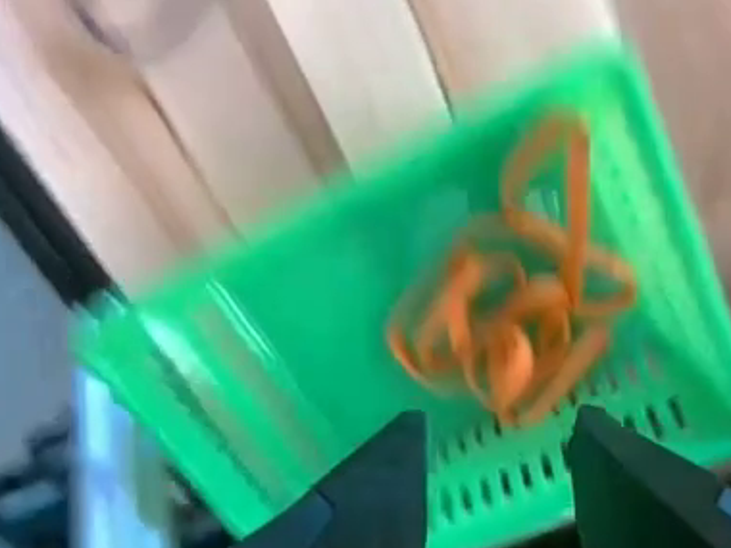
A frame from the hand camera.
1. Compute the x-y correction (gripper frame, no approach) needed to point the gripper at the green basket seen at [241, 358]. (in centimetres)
It's 8 cm to the left and 3 cm down.
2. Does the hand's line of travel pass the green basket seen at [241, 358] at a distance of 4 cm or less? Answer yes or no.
No
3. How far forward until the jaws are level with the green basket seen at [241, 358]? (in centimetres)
10 cm along the approach axis.
